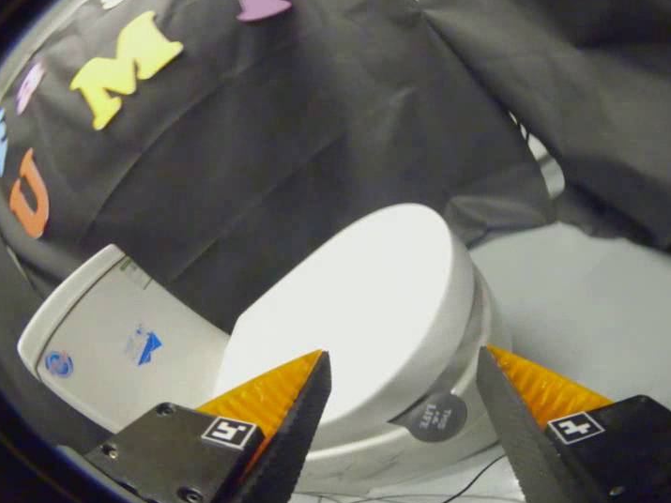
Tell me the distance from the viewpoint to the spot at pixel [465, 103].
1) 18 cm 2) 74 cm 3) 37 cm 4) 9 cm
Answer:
2
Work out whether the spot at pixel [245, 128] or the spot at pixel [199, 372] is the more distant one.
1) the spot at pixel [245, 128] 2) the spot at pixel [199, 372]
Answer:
1
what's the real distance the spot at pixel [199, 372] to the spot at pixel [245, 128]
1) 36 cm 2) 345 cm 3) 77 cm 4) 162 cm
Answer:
3
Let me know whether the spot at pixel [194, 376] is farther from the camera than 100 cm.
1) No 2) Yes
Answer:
1
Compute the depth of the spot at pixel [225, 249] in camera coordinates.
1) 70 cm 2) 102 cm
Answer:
2
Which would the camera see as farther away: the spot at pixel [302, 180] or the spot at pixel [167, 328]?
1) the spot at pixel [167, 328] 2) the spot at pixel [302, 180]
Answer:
2
